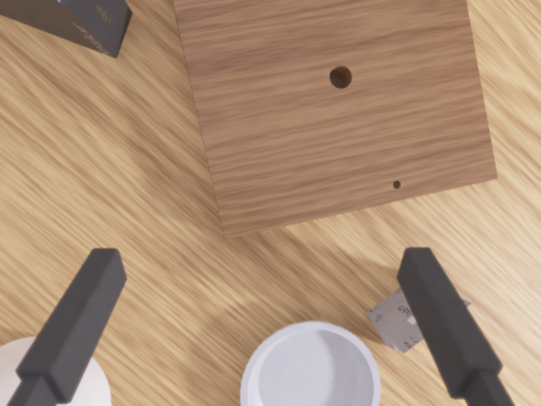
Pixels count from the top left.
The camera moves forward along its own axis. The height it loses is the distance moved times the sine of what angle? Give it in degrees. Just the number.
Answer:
85
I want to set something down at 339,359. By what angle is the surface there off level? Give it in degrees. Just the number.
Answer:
0
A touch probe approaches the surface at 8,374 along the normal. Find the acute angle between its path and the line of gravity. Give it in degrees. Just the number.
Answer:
85
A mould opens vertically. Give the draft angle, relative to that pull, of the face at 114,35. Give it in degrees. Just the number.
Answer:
0
